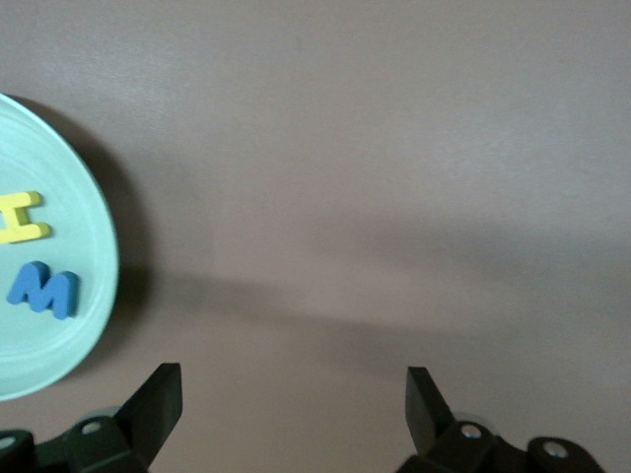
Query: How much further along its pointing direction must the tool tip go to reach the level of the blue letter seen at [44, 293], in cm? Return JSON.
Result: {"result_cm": 8.2}
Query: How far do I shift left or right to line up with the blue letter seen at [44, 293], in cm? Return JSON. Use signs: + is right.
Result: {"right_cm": -16.7}
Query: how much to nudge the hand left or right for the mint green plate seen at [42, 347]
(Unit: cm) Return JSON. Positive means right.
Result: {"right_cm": -17.6}
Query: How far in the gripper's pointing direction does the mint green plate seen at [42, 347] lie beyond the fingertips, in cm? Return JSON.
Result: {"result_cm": 9.0}
